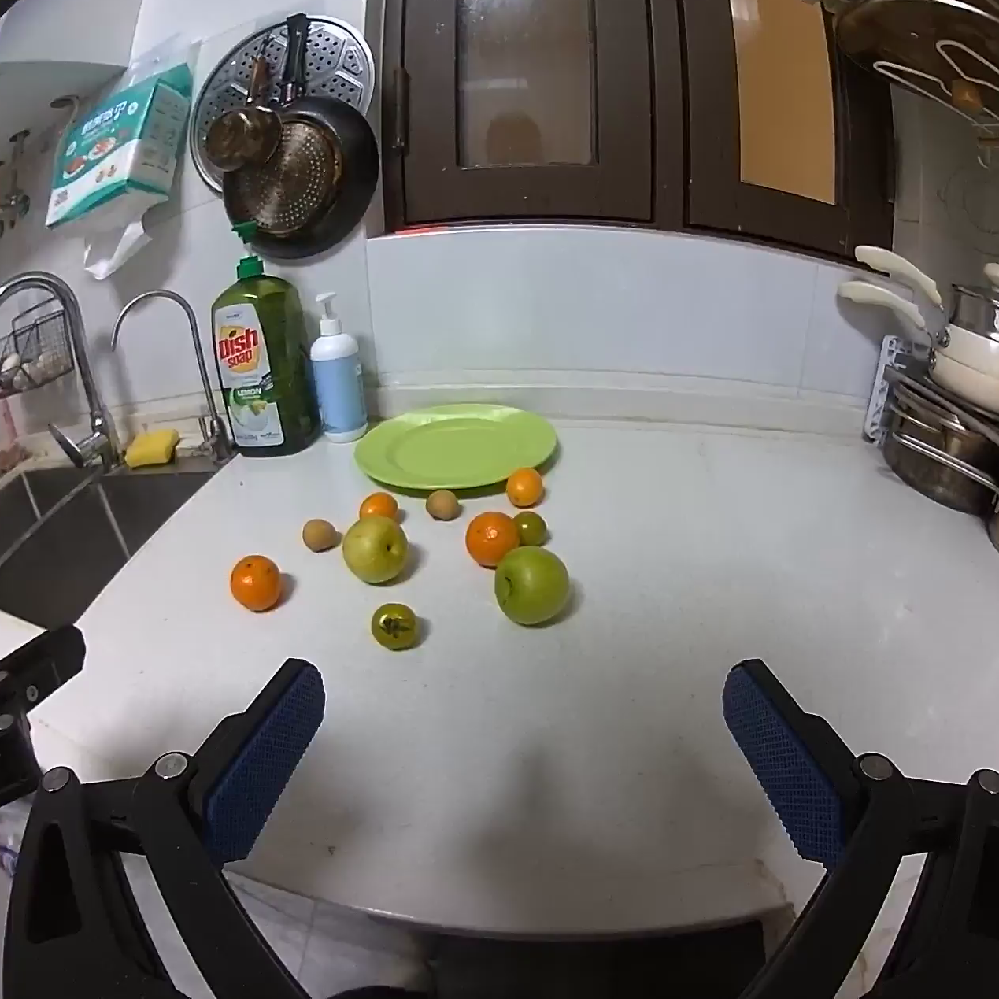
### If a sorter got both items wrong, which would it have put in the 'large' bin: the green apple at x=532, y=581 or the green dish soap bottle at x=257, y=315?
the green apple

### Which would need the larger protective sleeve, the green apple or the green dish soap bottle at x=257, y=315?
the green dish soap bottle

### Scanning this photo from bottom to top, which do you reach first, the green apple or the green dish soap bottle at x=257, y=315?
the green apple

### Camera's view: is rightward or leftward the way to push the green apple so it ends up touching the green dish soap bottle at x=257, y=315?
leftward

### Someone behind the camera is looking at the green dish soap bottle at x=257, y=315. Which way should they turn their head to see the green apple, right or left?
right

